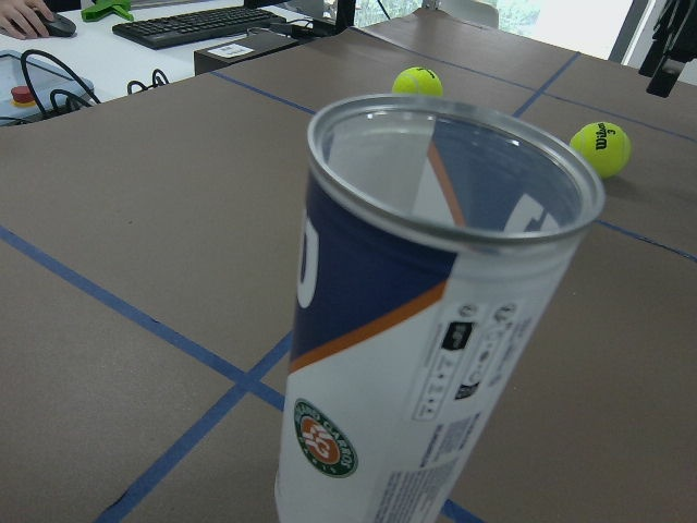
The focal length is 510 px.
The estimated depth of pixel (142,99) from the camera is 25 inches.
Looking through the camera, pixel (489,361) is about 5 inches away.
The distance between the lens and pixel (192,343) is 13 inches.
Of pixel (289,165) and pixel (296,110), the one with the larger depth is pixel (296,110).
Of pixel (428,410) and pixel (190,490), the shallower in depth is pixel (428,410).
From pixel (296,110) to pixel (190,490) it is 20 inches.
